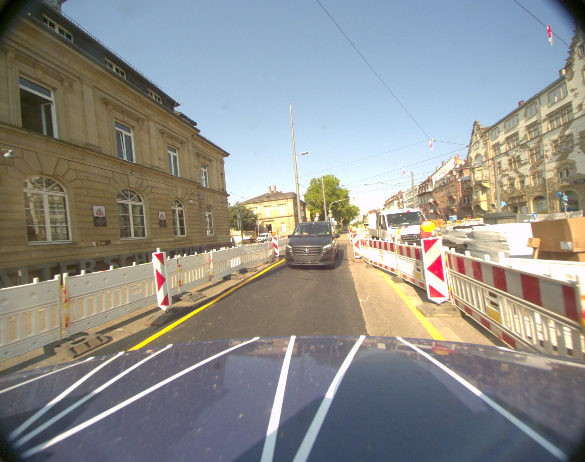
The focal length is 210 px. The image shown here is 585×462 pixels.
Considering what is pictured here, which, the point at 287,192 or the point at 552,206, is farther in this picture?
the point at 287,192

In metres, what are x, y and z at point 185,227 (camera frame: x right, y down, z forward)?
(-8.02, -0.45, 15.29)

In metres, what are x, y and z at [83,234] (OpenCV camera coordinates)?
(-9.29, 0.05, 9.08)

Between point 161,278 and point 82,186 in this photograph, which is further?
point 82,186

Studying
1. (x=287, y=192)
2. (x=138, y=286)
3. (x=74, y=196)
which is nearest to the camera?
(x=138, y=286)

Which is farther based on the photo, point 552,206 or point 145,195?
point 552,206

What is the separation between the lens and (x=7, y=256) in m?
7.02

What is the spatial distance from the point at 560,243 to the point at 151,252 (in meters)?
15.3

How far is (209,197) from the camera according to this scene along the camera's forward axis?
18.7 m

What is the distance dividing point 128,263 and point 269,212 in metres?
39.4

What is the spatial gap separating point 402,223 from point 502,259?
835 cm

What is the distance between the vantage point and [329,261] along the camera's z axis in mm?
7857

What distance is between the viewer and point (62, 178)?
8580 millimetres

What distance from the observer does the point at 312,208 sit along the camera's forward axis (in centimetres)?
5803

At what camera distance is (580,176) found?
2589 centimetres

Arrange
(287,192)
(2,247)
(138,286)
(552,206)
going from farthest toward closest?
(287,192) > (552,206) > (2,247) > (138,286)

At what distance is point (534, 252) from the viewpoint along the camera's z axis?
2.94 m

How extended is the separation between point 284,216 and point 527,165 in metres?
43.1

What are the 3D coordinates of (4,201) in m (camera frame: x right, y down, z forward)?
(-9.93, -1.11, 7.06)

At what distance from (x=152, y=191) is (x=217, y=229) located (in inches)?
291

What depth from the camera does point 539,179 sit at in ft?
104

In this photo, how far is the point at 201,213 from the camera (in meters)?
17.5

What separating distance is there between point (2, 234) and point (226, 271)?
756 cm
